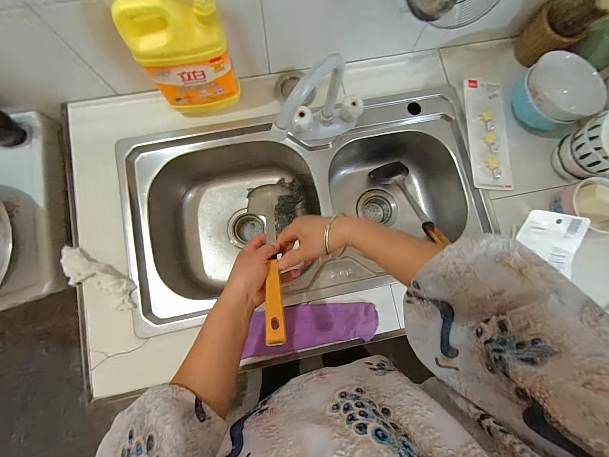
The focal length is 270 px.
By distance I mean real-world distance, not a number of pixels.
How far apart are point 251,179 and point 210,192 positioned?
0.388ft

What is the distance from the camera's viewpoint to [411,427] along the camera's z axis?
22.7 centimetres

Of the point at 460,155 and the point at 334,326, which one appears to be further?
the point at 460,155

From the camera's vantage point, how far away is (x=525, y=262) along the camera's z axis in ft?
1.05

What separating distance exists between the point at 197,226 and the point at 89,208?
224mm

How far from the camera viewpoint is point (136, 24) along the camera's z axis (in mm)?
386

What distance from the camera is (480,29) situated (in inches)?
23.39

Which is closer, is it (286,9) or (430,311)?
(430,311)

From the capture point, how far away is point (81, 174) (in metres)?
0.57

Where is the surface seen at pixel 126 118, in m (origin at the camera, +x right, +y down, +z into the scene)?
(-0.406, -0.250, 0.623)

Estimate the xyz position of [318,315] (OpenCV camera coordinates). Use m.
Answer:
(0.027, 0.167, 0.522)

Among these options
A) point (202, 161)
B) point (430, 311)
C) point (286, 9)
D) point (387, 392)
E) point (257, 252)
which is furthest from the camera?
point (202, 161)

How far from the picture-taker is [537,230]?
1.675 ft

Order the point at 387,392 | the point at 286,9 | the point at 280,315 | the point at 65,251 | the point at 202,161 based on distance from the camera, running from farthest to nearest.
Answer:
the point at 202,161
the point at 286,9
the point at 65,251
the point at 280,315
the point at 387,392

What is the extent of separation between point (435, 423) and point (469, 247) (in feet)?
0.59

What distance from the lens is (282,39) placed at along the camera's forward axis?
60.7 cm

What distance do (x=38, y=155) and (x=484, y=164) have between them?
951 mm

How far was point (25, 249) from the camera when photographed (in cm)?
56.1

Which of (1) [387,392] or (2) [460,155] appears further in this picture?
(2) [460,155]

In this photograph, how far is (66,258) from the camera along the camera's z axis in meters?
0.51

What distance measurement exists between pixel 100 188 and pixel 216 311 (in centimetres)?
44.6

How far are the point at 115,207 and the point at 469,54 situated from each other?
0.86 meters

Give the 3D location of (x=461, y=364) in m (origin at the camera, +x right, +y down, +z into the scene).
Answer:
(0.167, 0.144, 0.291)
